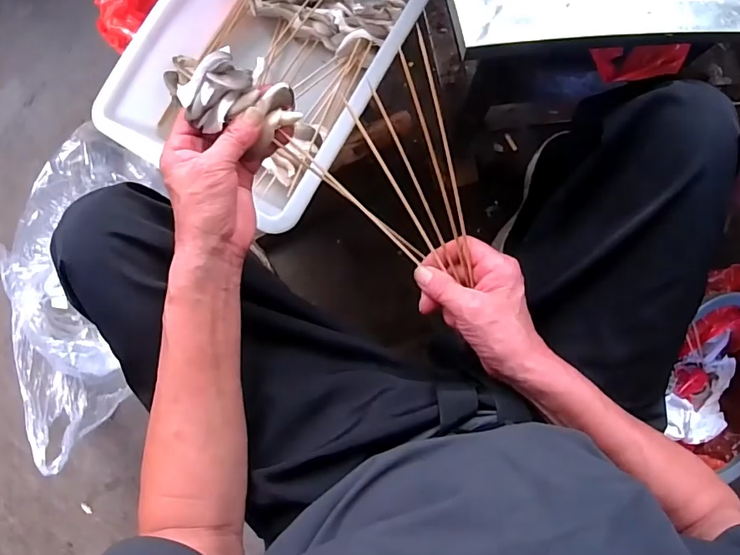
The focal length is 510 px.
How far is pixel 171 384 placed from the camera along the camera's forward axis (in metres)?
0.34

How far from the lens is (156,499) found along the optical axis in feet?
1.07

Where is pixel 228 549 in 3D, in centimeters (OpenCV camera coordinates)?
(-9.9, 20.6, 33.3)

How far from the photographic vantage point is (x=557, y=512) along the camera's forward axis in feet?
0.88

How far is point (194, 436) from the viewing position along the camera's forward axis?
1.120 ft

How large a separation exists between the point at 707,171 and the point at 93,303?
496 mm

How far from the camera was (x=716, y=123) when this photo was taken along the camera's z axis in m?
0.32

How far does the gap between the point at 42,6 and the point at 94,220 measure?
0.88 meters

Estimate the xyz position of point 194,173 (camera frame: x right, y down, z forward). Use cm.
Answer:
(-12.4, -7.2, 34.1)

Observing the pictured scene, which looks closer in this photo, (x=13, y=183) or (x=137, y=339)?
(x=137, y=339)

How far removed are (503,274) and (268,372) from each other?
0.21 m

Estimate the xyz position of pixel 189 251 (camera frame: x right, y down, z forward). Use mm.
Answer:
(-127, -17, 348)

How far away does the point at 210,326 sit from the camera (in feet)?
1.17

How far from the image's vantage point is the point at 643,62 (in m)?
0.61

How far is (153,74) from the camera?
53.1 centimetres

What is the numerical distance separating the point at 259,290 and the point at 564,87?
0.66 meters

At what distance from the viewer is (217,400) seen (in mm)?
356

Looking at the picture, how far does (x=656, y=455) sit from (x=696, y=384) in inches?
16.18

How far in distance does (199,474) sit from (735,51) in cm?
115.5
